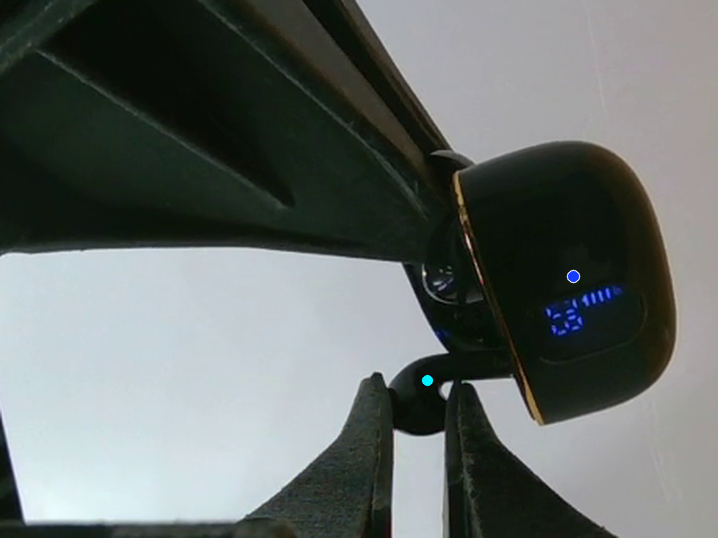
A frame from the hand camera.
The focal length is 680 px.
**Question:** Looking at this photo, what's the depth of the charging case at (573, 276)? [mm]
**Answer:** Approx. 110 mm.

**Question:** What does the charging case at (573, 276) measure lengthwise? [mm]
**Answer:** Approx. 47 mm.

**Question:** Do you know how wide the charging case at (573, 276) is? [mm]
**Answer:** Approx. 31 mm.

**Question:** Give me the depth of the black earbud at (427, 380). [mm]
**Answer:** Approx. 135 mm.

